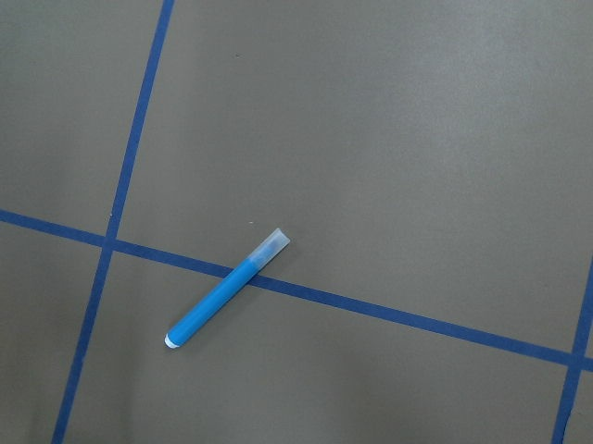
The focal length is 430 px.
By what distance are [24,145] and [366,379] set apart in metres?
0.365

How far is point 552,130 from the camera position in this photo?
343mm

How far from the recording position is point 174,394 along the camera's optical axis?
1.178 feet

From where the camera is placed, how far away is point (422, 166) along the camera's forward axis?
35.2 cm

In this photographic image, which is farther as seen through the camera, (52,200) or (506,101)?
(52,200)

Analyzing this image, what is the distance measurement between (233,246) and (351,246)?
0.099 metres

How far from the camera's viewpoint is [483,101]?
0.350 m

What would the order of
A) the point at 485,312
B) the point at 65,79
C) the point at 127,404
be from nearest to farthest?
the point at 485,312
the point at 127,404
the point at 65,79

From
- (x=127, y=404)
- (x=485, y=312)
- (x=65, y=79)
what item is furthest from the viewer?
(x=65, y=79)

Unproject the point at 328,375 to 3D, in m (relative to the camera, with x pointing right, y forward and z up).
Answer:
(0.026, 0.348, -0.126)

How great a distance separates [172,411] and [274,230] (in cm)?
17.4

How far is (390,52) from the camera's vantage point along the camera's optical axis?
0.361 m

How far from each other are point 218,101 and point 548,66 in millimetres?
276

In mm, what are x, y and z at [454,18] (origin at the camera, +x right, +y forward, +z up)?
(132, 358, 169)

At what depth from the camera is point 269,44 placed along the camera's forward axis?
0.372 meters

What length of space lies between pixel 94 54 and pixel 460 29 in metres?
0.323

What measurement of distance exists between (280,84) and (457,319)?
0.801ft

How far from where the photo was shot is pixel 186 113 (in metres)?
0.375

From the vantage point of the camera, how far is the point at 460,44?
1.167 ft

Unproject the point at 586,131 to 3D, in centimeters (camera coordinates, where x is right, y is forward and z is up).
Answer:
(23.2, 34.1, 7.1)

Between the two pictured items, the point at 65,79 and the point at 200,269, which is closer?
the point at 200,269

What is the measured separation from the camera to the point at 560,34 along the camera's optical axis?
1.142 ft
